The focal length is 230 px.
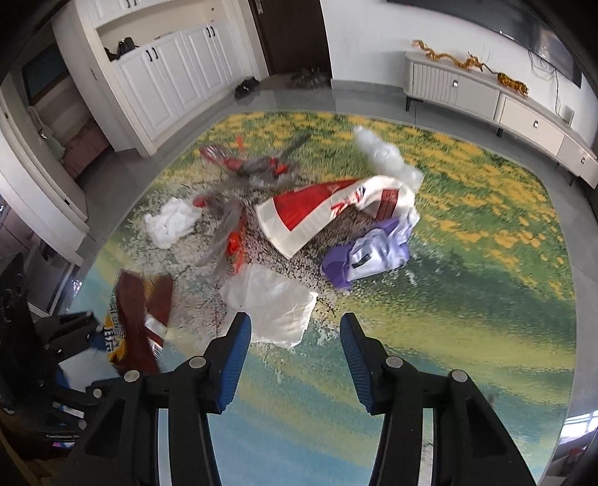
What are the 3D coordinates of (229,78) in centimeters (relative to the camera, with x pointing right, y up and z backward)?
(-68.0, 188.7, -175.9)

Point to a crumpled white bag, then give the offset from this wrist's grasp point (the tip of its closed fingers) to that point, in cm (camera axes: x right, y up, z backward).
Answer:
(172, 221), offset (-12.3, 7.6, -7.4)

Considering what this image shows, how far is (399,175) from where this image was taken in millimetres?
172

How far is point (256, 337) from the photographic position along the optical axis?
148mm

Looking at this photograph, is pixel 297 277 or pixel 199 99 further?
pixel 199 99

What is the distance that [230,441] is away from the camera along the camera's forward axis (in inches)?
4.64

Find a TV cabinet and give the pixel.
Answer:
(486, 101)

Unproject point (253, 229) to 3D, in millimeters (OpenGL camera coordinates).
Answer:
(-39, 29, -208)

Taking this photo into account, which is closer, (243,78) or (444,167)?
(444,167)

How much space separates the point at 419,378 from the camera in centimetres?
6.4

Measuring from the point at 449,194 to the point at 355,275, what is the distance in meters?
0.147

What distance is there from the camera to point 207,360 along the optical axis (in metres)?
0.079

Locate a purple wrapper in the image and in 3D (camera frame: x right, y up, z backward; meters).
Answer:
(370,254), at (0.047, 0.004, -0.139)

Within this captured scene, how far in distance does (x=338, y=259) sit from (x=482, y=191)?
0.200m

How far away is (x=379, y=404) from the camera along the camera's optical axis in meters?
0.061

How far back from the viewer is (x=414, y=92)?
3.283ft

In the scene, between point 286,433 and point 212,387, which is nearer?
point 212,387

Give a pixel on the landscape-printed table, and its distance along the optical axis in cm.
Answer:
[467,299], 13.7 cm

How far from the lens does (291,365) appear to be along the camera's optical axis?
0.465 feet

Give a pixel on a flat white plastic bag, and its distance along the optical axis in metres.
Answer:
(273, 307), 0.156 metres

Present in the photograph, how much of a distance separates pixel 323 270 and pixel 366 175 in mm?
127

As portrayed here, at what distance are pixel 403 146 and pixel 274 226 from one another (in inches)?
7.99
